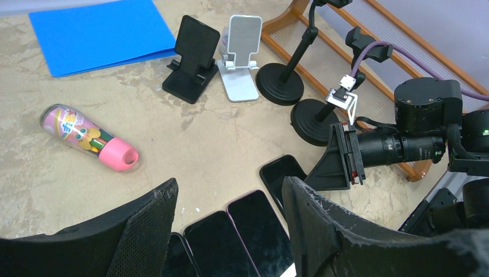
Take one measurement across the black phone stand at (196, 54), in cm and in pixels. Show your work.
Actual size ≈ 13.5 cm
Edge pixels: (182, 99), (206, 25)
Size in pixels = sqrt((206 - 182)^2 + (99 - 25)^2) = 78 px
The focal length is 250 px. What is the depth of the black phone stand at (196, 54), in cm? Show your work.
Depth = focal length * actual size / size in pixels = 250 * 13.5 / 78 = 43.3 cm
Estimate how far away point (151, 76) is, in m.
0.465
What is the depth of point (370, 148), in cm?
36.1
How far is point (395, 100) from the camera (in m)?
0.313
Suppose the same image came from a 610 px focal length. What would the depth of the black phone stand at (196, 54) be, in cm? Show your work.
Depth = focal length * actual size / size in pixels = 610 * 13.5 / 78 = 105.6 cm
